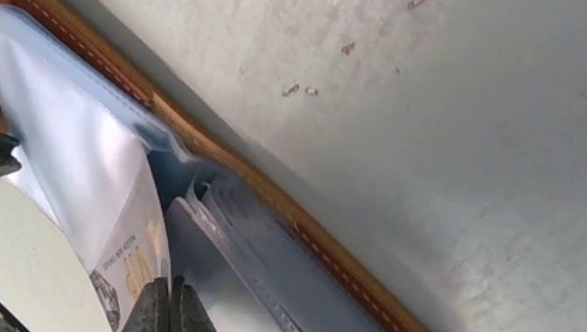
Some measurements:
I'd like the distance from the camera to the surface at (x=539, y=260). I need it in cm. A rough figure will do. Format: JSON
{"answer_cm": 11}
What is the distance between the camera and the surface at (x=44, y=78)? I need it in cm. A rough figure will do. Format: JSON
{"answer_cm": 15}
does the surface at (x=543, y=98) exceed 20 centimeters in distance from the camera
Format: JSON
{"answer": false}
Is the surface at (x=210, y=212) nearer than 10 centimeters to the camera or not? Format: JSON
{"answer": false}
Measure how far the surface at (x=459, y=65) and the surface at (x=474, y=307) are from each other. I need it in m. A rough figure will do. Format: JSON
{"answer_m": 0.05}
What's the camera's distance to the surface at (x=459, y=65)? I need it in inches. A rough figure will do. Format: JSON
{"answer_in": 4}
